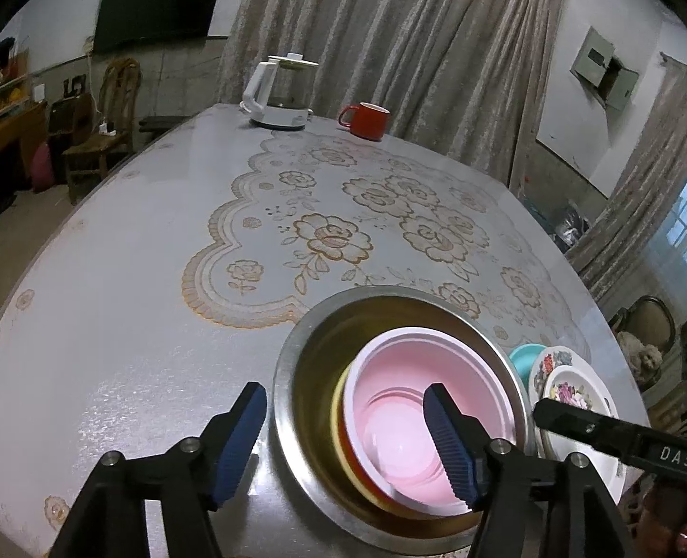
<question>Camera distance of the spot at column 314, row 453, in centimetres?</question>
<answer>That's 12.4 centimetres.</answer>
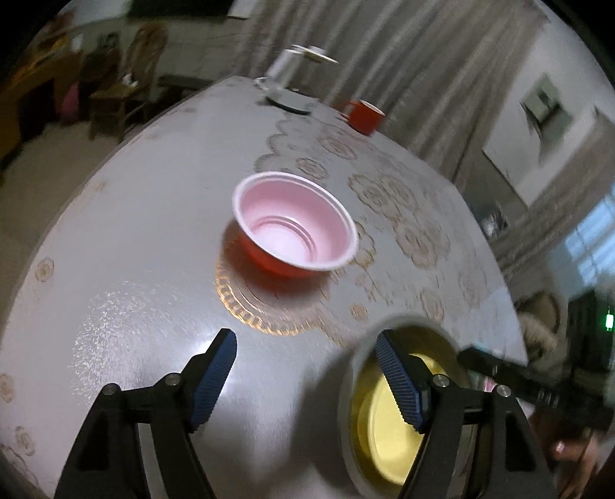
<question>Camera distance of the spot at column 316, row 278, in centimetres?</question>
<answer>That's 24.3 centimetres.</answer>
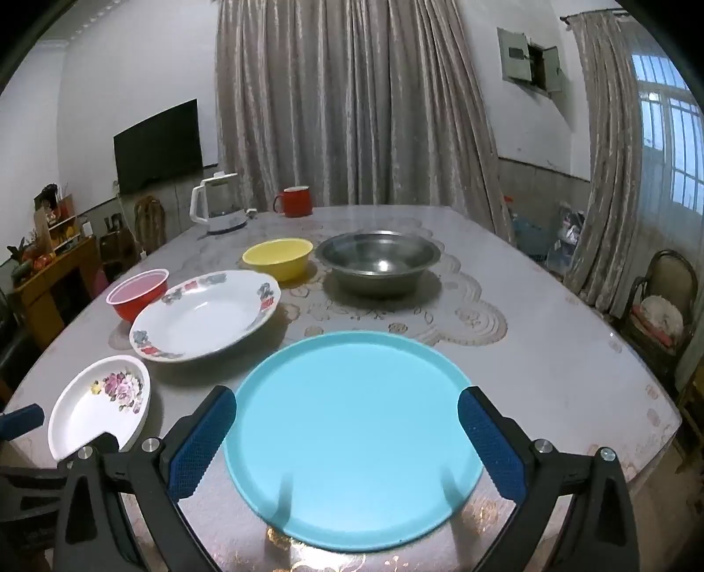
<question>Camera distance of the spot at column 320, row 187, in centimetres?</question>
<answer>That's 181.9 centimetres.</answer>
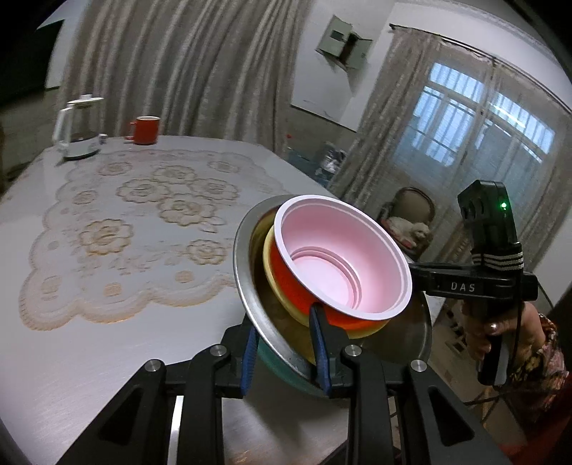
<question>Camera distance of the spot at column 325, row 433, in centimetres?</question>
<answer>That's 15.5 centimetres.</answer>
